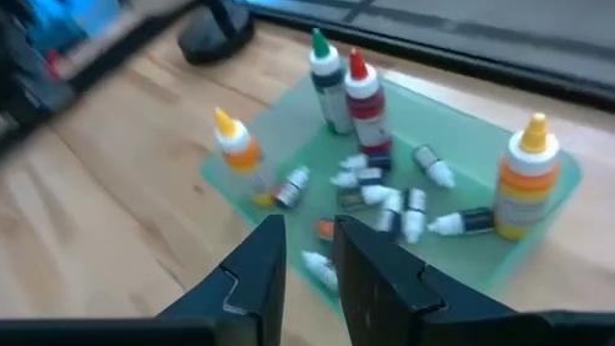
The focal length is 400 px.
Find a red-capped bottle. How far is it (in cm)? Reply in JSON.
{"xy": [366, 101], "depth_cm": 34.7}
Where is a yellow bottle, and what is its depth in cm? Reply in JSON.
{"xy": [244, 153], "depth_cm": 35.5}
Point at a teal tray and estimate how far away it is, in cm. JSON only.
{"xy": [478, 258], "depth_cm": 31.1}
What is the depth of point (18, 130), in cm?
66.7
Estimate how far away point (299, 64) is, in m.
0.54
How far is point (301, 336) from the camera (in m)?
0.32
